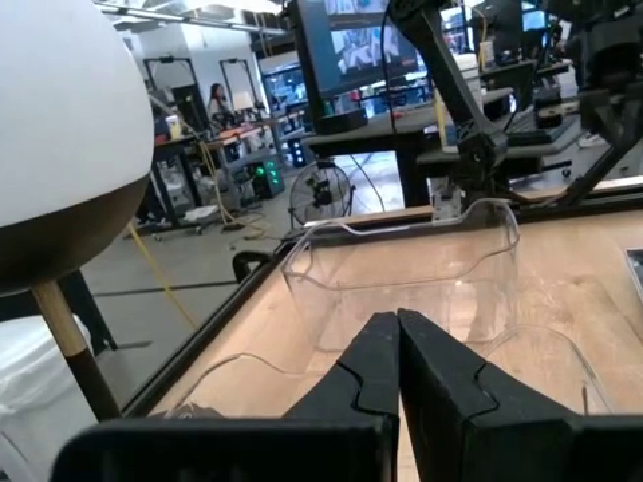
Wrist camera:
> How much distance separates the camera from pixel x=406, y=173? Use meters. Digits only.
1.18
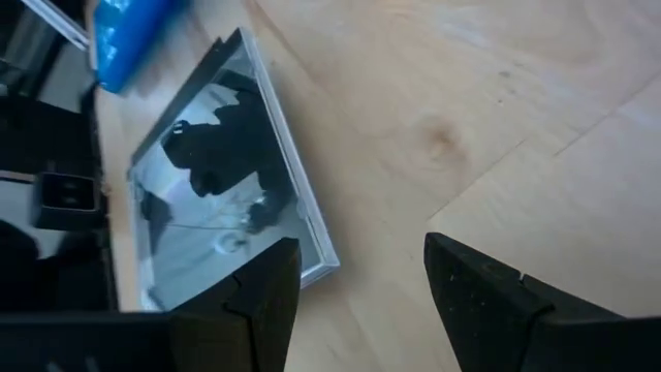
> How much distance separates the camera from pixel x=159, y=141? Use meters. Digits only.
0.22
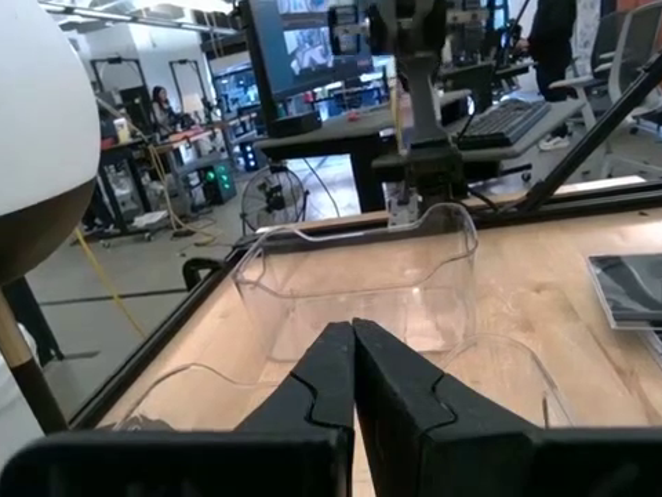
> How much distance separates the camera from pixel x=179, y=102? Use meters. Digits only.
4.51
